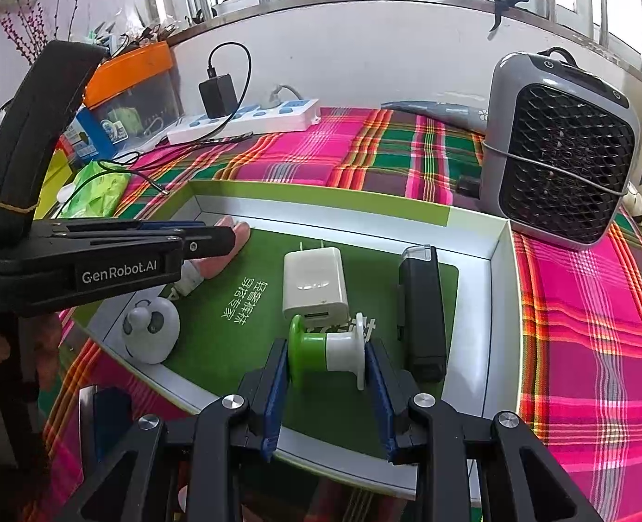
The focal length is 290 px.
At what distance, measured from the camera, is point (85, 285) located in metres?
0.07

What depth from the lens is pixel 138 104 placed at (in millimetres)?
445

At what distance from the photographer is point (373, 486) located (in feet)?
0.22

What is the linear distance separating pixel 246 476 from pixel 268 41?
2.108 feet

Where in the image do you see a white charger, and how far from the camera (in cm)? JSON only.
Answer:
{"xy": [312, 284], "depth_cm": 14.2}

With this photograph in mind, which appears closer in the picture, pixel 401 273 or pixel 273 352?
pixel 273 352

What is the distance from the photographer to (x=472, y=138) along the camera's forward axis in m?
0.30

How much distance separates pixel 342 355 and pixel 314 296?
3.8 centimetres

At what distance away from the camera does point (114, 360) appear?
0.477ft

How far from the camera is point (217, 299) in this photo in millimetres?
169

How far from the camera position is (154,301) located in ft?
0.48

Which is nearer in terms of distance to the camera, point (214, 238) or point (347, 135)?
point (214, 238)

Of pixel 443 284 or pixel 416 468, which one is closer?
pixel 416 468

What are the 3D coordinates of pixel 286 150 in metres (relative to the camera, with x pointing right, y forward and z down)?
(-0.039, 0.311, -0.128)

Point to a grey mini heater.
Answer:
[558,149]

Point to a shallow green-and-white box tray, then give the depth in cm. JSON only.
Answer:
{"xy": [502, 289], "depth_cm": 12.9}

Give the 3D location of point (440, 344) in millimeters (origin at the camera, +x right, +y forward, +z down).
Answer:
(48, 105, 34)

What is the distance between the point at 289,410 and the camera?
4.68 inches

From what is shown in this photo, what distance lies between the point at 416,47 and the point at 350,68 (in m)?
0.13

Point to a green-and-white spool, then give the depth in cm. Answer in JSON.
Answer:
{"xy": [326, 351], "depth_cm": 10.9}

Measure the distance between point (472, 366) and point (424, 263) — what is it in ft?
0.19

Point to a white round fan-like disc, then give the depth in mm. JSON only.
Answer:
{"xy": [150, 326], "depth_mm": 137}
